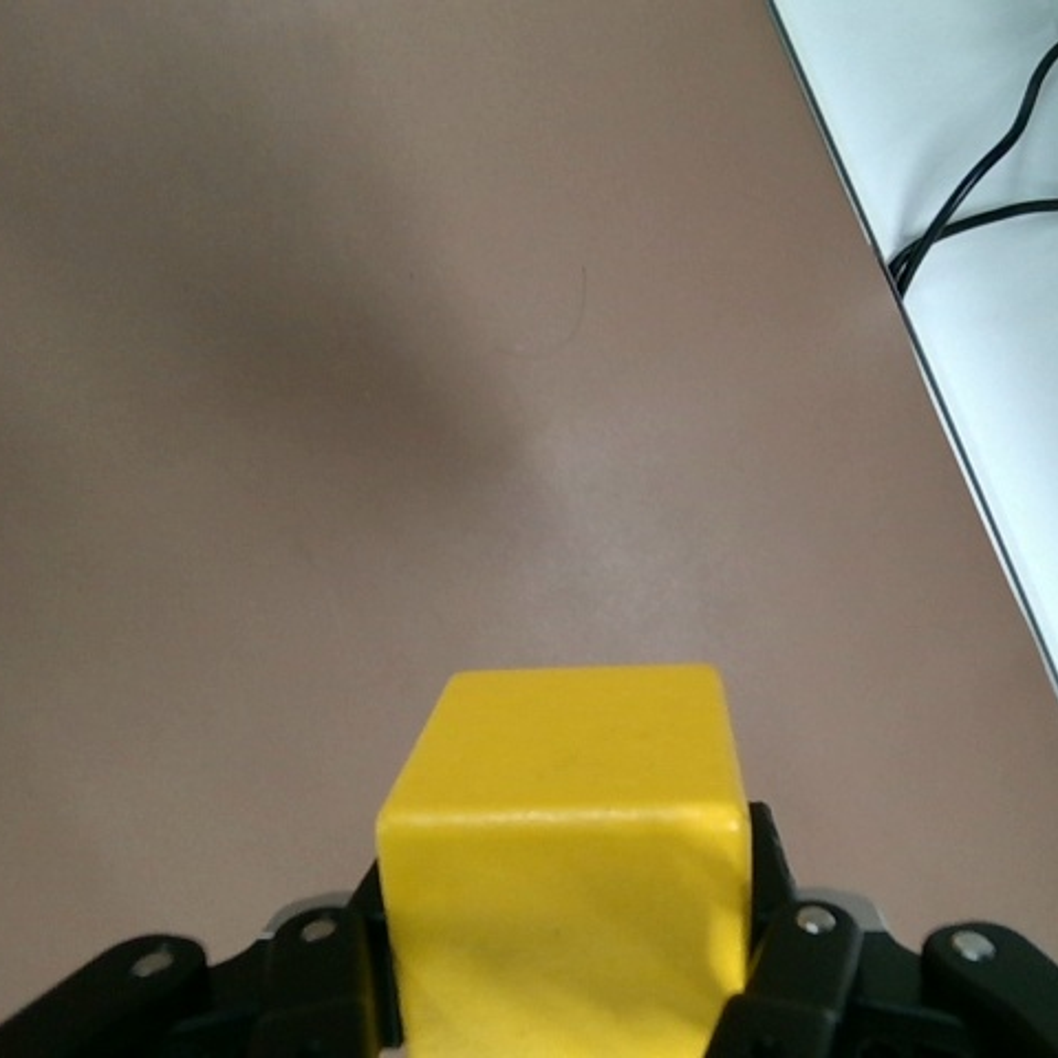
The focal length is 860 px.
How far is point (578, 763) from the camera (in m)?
0.127
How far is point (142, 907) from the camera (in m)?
0.404
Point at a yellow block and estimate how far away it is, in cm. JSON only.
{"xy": [563, 836], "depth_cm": 11.3}
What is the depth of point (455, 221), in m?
0.395
